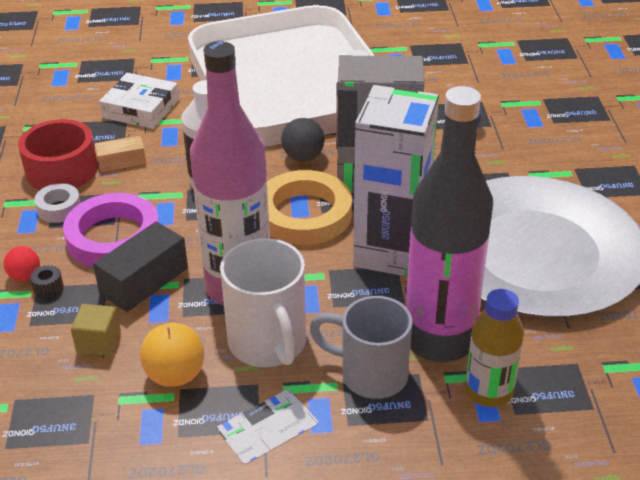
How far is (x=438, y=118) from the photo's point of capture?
1393mm

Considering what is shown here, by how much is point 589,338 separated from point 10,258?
25.14 inches

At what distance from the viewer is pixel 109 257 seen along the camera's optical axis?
3.637 ft

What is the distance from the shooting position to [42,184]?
1.271 metres

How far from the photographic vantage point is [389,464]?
954mm

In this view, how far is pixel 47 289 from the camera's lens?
1120 mm

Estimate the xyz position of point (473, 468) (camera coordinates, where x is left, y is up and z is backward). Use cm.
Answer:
(-14.4, -21.4, -94.9)

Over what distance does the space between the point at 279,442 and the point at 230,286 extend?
0.158 m

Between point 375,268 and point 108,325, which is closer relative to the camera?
point 108,325

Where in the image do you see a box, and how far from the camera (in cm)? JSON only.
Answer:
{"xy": [141, 266], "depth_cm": 109.7}

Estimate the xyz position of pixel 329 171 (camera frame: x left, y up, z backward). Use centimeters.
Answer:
(-1.2, 8.8, -130.3)

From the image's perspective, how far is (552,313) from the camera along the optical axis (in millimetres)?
1080

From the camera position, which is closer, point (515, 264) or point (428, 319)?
point (428, 319)

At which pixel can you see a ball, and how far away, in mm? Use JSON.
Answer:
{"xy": [302, 139], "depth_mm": 1280}

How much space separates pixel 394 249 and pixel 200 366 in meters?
0.261

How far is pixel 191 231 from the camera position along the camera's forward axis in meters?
1.215

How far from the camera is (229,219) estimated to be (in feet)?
3.392

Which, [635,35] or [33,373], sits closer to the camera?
[33,373]

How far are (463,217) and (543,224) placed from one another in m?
0.315
